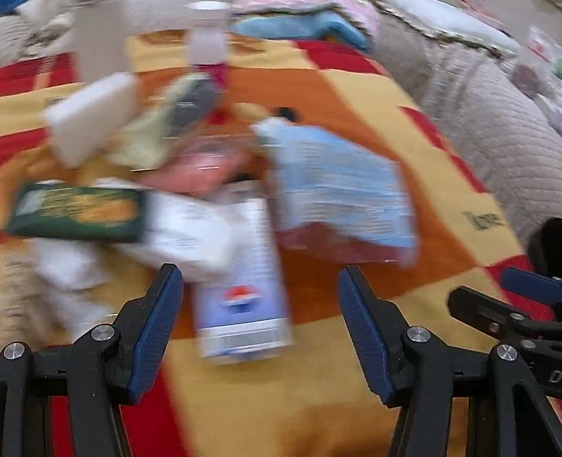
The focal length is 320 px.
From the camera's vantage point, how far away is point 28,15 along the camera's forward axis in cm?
73.5

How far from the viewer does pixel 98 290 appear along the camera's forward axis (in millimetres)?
186

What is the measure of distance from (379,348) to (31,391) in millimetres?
92

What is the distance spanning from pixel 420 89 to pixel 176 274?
123.9cm

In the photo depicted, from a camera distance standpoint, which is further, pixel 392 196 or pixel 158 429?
pixel 392 196

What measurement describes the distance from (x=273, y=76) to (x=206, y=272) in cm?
30.6

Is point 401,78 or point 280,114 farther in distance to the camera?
point 401,78

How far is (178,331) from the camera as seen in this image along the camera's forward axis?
0.18 m

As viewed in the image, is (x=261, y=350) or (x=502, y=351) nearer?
(x=502, y=351)

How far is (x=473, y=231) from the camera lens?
0.27 meters

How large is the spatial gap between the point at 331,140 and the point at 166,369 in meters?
0.18

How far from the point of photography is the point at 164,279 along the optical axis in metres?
0.10

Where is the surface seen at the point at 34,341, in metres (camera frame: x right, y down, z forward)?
(-0.143, 0.072, 0.140)

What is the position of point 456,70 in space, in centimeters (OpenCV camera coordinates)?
(67.0, -56.6, 96.2)

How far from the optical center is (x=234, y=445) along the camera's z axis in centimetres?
14.9

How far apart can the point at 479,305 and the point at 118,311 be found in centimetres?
21.4

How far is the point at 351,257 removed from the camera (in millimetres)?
228

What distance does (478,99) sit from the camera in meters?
0.88

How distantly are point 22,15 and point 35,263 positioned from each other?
134.6cm

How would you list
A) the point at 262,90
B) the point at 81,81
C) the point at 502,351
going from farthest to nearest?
1. the point at 262,90
2. the point at 81,81
3. the point at 502,351

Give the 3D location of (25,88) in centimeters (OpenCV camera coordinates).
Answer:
(-35.1, -18.4, 30.4)

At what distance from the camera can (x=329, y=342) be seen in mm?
195

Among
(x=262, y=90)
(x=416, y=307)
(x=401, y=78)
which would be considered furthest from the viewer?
(x=401, y=78)
